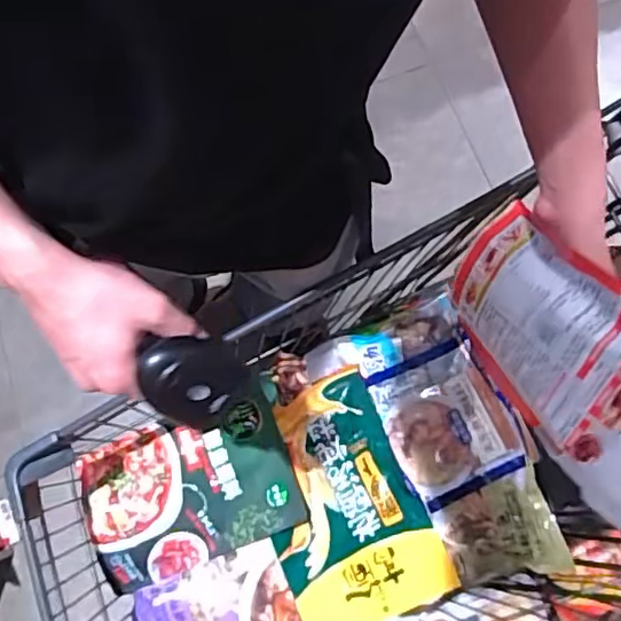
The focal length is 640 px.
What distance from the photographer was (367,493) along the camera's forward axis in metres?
0.84

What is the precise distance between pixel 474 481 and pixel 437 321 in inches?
8.22

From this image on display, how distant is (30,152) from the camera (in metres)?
0.35

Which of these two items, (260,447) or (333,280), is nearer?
(333,280)

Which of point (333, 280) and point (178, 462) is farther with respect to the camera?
point (178, 462)

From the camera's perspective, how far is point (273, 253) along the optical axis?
20.93 inches

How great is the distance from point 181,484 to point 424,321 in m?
0.38

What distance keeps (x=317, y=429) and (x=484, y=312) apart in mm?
340

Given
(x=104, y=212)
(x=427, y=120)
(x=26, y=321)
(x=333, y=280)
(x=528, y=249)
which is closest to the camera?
(x=104, y=212)

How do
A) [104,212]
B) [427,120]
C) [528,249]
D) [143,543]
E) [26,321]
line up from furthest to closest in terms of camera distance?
[427,120] > [26,321] > [143,543] > [528,249] > [104,212]

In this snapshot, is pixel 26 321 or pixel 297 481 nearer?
pixel 297 481

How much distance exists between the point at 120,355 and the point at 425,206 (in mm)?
1233

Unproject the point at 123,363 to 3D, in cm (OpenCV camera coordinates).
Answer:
(-13.0, 3.5, 45.2)

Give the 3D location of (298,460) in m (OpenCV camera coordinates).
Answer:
(-0.015, 0.185, 0.849)

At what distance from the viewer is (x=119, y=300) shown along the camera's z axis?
0.44m

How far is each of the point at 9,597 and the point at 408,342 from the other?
1.03 meters

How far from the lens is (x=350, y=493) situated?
0.84 m

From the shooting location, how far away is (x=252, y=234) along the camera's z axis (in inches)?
19.25

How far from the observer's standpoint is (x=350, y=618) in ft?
2.77

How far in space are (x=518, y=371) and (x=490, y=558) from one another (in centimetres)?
38.2

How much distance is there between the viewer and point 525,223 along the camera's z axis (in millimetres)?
555

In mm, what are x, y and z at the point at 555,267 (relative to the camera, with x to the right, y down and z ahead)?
(203, -38, 531)

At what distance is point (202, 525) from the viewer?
2.717ft
